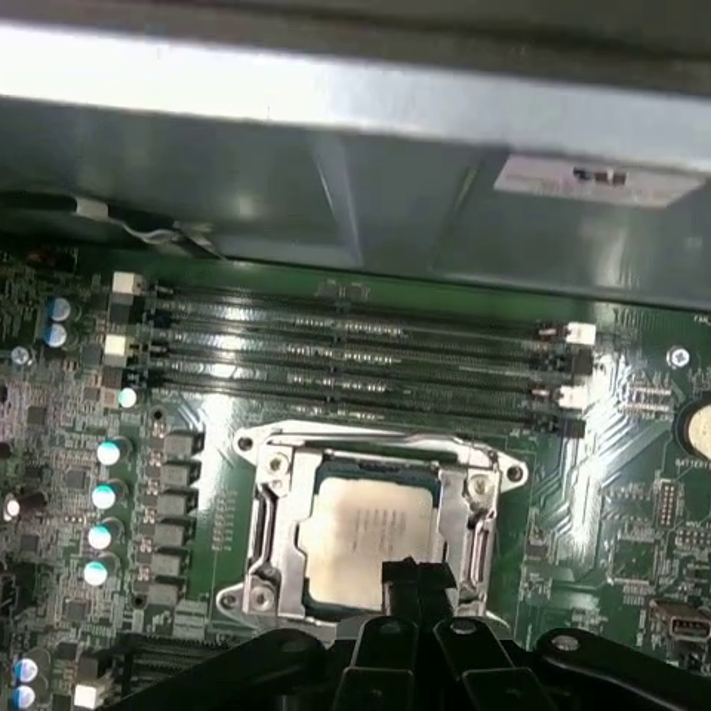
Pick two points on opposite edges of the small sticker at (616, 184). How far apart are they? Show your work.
Physical size ≈ 3.0 cm
Edges: (501, 171), (688, 193)
Size in the image = √((688 − 501)² + (193 − 171)²) = 188 px
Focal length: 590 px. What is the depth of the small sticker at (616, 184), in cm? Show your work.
Distance from the camera = focal length × physical size ÷ size in the image = 590 × 3.0 ÷ 188 = 9.4 cm
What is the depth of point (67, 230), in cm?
19.1
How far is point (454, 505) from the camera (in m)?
0.200
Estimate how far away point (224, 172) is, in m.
0.123
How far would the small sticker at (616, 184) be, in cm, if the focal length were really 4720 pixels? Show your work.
Distance from the camera = focal length × physical size ÷ size in the image = 4720 × 3.0 ÷ 188 = 75.3 cm
